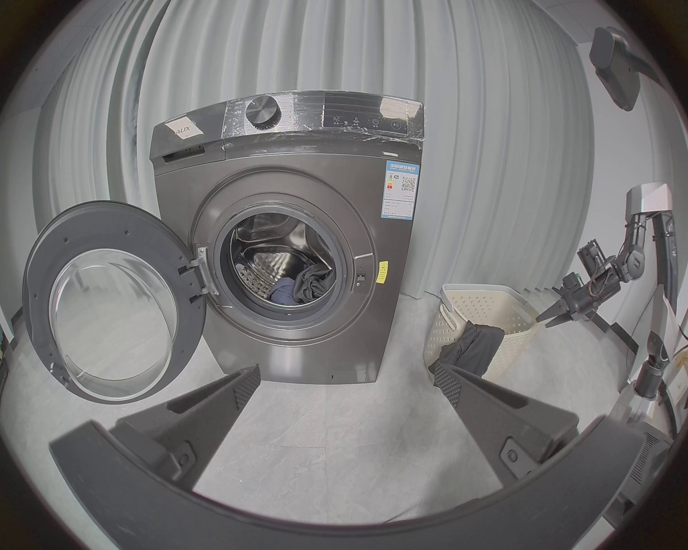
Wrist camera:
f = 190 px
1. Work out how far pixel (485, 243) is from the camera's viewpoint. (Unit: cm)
Relative to the camera, pixel (485, 243) sits at a depth of 101.0 centimeters.
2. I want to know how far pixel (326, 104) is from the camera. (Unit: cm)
In camera coordinates, pixel (326, 104) has a depth of 26.0 centimeters.
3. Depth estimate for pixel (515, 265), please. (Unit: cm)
The distance between the lens and pixel (515, 265) is 112.2 centimeters.
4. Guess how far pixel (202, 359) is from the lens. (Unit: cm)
The depth of pixel (202, 359) is 66.2 centimeters.
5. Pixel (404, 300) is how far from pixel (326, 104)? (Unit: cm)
Straight-line distance, pixel (326, 104) to pixel (404, 300): 111.5 centimeters.
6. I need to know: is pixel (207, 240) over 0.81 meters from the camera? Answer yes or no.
no
